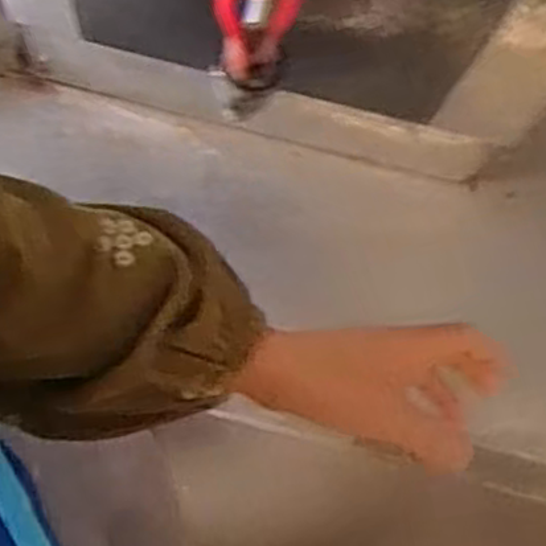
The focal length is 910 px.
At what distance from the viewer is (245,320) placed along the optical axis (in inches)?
18.77

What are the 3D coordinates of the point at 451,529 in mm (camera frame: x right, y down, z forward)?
(256, 362, 1412)

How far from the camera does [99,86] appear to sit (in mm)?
721

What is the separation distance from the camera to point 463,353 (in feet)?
1.777

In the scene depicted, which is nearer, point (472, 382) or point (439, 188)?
point (472, 382)

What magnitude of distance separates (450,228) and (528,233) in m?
0.066

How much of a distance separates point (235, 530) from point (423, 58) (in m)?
0.940

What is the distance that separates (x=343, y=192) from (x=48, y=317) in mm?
367

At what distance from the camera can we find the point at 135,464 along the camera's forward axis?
30.13 inches

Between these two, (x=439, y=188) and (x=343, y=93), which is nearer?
(x=343, y=93)

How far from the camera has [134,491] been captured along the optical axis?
29.90 inches

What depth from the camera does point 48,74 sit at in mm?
715

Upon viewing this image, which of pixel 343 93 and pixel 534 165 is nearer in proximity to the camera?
pixel 343 93

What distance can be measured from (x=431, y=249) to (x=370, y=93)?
0.628 feet

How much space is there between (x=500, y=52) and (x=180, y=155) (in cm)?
28.5

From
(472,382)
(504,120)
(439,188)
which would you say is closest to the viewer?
(472,382)

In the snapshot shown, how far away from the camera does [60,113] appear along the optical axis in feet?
2.372

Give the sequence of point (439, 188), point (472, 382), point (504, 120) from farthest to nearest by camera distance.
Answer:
1. point (439, 188)
2. point (504, 120)
3. point (472, 382)

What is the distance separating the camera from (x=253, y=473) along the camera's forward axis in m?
1.378

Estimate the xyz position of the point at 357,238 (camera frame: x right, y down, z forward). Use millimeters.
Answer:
(70, -30, 762)

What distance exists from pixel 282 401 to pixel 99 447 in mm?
250

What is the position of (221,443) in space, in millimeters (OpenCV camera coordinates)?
(-75, 237, 1353)

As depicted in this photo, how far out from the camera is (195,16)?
802 mm
